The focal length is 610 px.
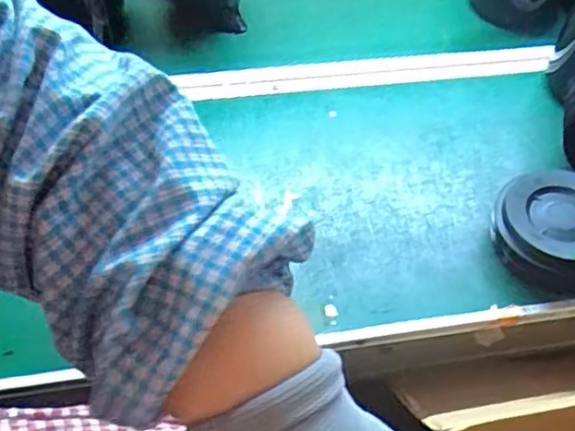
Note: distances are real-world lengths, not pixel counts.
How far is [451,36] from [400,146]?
11.35 inches

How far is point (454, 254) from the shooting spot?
608mm

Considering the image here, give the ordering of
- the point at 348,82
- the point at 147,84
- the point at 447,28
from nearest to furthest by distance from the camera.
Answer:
the point at 147,84
the point at 348,82
the point at 447,28

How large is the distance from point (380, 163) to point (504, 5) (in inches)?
14.41

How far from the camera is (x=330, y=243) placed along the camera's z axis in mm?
605

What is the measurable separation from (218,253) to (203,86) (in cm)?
56.6

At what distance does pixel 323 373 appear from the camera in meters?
0.228

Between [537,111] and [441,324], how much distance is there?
330 millimetres

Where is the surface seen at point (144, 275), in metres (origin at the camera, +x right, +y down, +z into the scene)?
(-0.048, 0.020, 0.209)

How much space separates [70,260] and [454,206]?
1.585 feet

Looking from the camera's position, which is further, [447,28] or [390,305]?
[447,28]

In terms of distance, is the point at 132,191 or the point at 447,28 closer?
the point at 132,191

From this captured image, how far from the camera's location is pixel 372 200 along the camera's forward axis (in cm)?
64.5

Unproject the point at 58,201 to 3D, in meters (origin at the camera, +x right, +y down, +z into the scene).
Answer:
(-0.084, -0.005, 0.232)

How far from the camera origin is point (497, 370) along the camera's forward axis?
724 mm

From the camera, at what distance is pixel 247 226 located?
0.733 feet

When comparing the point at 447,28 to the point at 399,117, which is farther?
the point at 447,28

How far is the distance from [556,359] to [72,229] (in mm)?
657

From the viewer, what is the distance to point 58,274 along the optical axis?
23.0 cm

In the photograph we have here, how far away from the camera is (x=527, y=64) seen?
77.7 centimetres

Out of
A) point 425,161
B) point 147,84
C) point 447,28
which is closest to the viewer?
point 147,84

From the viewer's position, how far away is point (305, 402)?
21.8 centimetres

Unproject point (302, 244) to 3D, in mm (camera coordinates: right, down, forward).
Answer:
(6, 11, 247)
